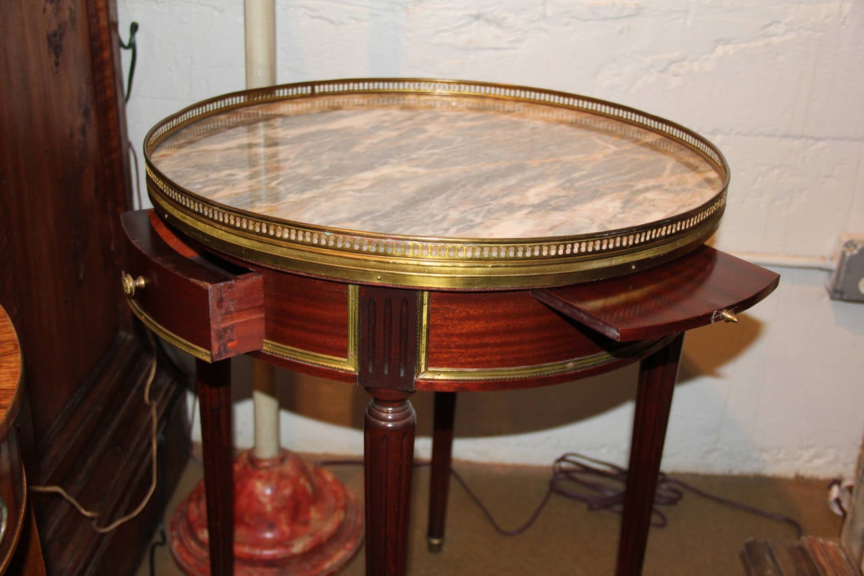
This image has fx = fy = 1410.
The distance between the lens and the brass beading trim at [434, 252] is 1.364 m.
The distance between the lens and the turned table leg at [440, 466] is 2.129 m.
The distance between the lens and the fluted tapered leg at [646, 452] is 1.786 m.
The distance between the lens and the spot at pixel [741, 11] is 2.023 m.
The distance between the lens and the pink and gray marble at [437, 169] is 1.607 m.
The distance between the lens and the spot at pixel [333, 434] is 2.379 m.
